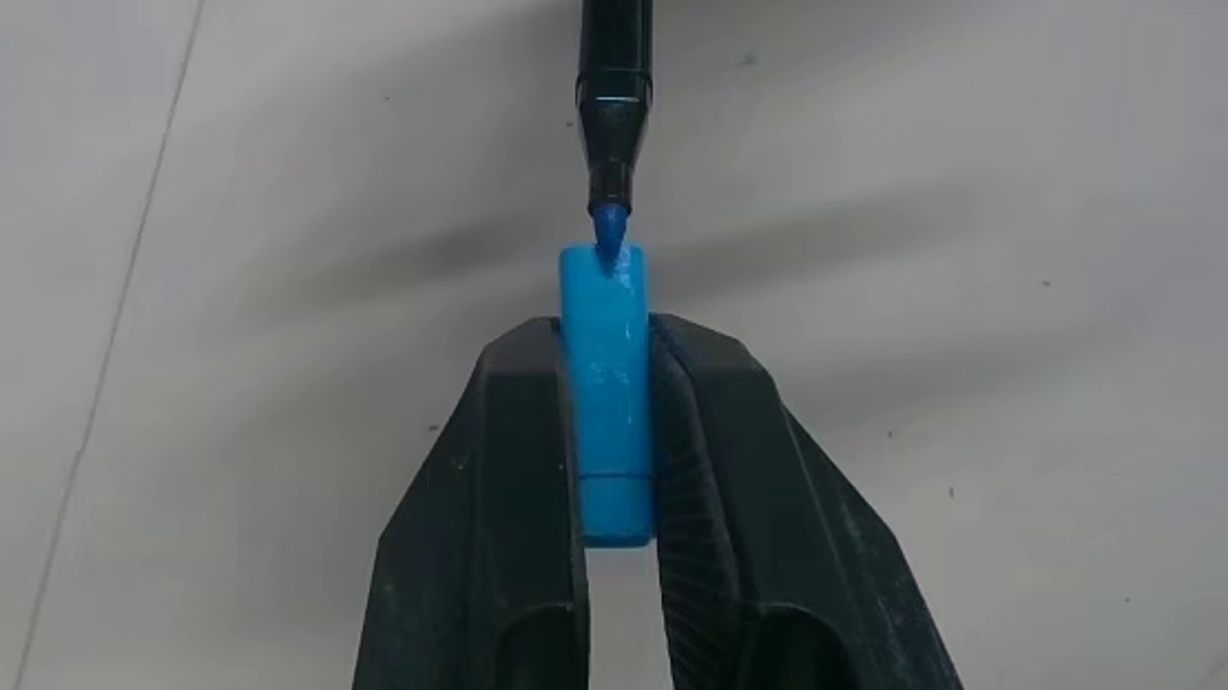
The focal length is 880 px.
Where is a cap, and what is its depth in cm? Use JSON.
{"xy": [607, 388], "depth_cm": 9.2}
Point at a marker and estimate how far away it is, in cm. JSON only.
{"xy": [616, 56], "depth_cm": 10.9}
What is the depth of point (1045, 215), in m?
0.167
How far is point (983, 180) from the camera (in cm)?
17.6
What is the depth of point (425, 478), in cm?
7.3
